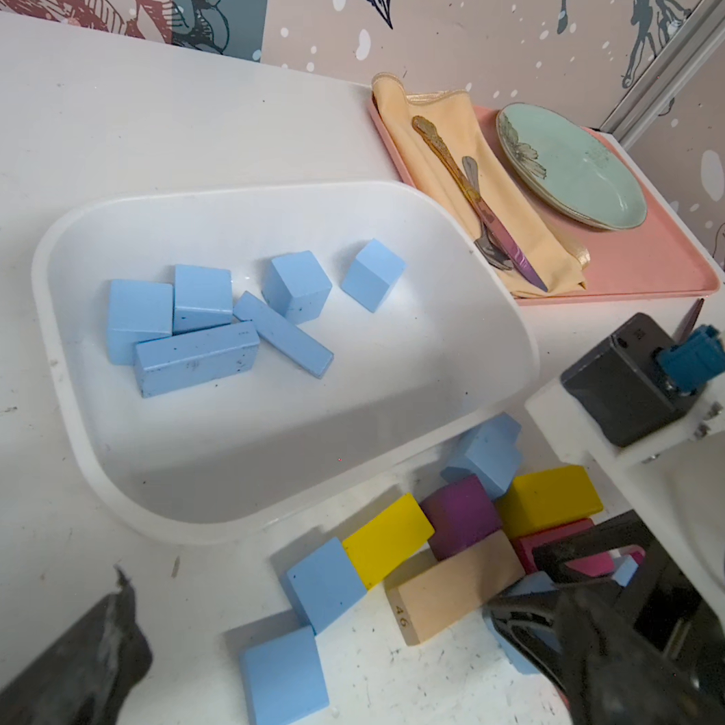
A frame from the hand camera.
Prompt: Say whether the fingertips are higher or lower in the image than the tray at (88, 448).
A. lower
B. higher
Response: A

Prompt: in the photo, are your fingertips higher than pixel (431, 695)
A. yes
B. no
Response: A

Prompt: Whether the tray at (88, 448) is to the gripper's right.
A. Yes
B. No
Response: B

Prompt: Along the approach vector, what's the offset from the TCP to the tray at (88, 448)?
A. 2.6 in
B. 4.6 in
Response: A

